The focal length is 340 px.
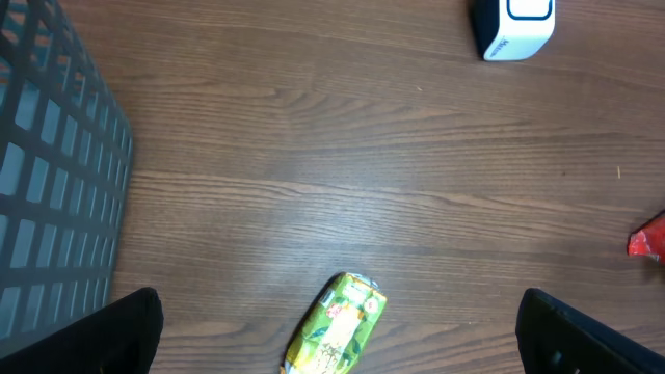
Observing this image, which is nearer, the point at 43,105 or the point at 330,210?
the point at 43,105

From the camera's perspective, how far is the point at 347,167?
16.79 inches

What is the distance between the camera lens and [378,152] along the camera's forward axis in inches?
17.29

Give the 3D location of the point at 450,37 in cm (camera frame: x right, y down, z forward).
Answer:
(17.5, -22.5, 50.3)

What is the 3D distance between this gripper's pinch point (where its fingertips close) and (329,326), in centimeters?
27.8

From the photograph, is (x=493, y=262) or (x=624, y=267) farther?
(x=624, y=267)

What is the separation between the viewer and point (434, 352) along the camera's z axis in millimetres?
395

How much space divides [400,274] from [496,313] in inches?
5.24

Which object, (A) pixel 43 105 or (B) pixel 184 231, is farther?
(B) pixel 184 231

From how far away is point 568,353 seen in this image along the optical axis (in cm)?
6.8

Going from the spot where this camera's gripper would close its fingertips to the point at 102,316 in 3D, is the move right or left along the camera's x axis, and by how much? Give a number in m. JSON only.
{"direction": "left", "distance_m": 0.052}

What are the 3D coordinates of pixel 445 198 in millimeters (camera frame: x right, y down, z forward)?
(146, 14, 441)

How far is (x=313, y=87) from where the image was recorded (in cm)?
44.3

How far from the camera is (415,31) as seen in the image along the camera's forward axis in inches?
19.44

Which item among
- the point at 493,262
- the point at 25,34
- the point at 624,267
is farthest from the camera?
the point at 624,267

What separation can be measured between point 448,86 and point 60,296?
0.488m

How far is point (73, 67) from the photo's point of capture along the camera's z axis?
0.237 metres

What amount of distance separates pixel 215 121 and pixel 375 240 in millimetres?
243

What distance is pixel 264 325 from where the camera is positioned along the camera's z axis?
0.370m

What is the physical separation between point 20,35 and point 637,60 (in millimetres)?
791

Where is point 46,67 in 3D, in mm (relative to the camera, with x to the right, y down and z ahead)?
(-175, -74, 204)

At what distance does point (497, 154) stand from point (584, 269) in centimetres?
19.5

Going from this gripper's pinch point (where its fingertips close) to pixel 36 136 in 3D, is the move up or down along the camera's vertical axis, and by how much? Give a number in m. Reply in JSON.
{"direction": "up", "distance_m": 0.064}

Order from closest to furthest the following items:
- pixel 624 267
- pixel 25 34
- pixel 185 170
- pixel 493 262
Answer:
pixel 25 34 < pixel 185 170 < pixel 493 262 < pixel 624 267

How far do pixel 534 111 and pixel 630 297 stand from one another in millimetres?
288

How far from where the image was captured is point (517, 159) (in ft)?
1.561

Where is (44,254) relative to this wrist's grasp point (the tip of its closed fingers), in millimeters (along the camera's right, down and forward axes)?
(-184, 9, 118)
